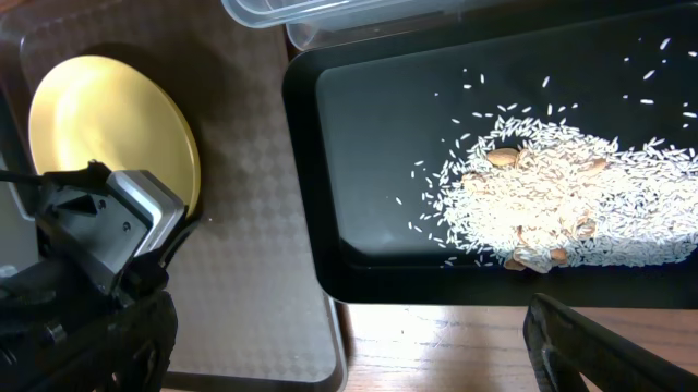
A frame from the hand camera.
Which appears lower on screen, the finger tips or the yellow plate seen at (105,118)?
The finger tips.
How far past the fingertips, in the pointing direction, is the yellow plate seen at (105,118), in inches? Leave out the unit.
10.0
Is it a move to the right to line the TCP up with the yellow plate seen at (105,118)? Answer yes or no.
No.
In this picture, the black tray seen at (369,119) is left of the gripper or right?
right
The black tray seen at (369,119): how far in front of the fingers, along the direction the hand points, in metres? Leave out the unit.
0.197
